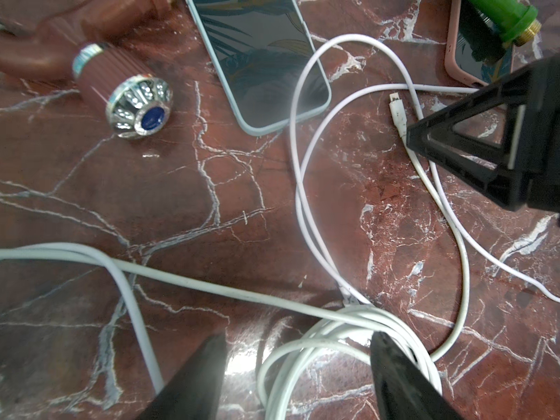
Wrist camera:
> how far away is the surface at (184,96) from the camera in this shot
Estimated at 16.3 cm.
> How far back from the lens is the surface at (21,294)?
Maybe 13.6 cm.
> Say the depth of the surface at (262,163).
That's 17.0 cm.
